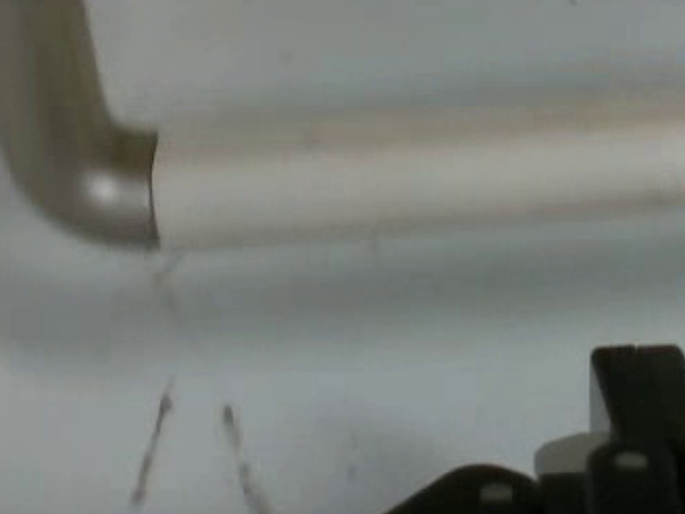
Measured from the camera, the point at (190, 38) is 13 inches away.
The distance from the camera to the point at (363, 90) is 12 inches.
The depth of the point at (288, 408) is 11 inches.
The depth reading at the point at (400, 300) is 11 inches.
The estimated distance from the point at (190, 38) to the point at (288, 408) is 4 inches.
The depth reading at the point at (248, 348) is 11 inches.
